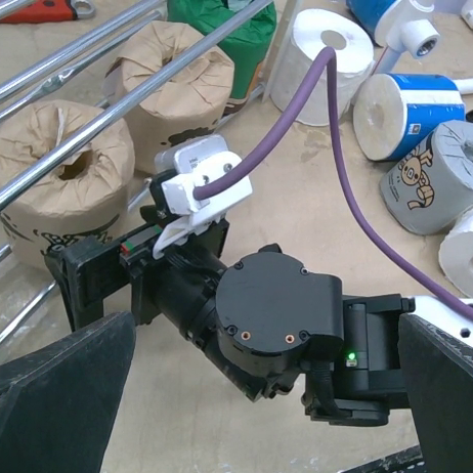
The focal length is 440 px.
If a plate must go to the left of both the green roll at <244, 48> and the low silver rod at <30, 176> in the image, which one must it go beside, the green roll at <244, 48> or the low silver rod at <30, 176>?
The low silver rod
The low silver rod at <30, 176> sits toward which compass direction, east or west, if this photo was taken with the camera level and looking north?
West
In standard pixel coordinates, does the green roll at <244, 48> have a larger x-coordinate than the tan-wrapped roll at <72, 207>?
Yes
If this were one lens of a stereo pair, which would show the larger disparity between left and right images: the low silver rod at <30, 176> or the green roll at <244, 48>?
The low silver rod
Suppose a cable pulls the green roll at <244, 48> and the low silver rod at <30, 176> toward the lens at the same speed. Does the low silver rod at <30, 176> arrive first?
Yes
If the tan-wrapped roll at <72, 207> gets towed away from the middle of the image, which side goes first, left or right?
Left
